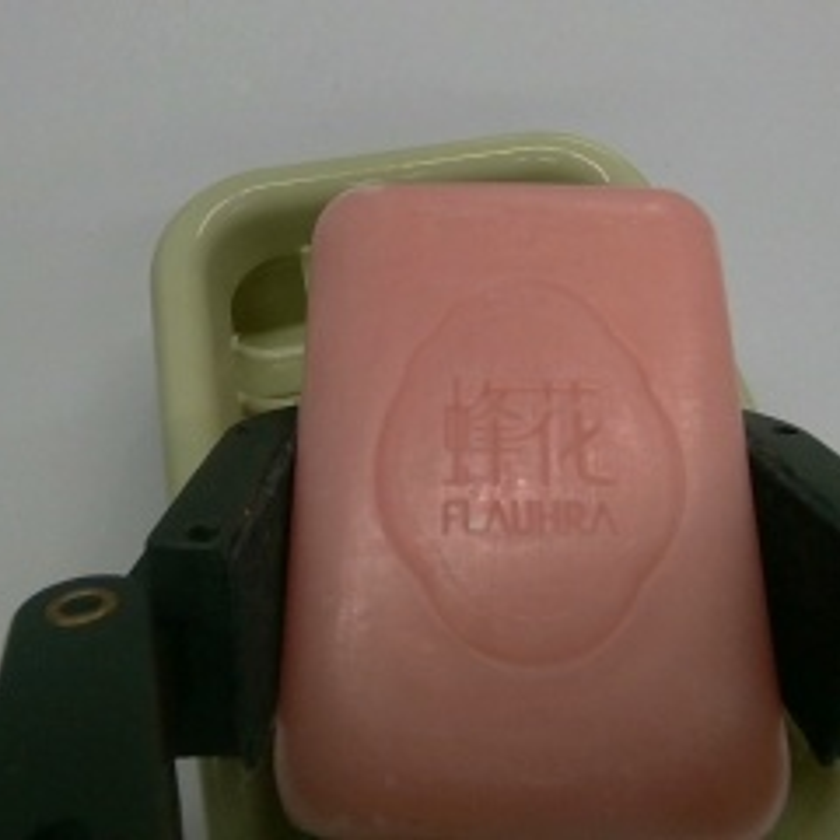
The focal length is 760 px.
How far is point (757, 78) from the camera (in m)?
0.19
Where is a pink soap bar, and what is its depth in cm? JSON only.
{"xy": [533, 684], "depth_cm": 7.3}
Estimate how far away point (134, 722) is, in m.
0.05
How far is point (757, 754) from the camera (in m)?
0.07
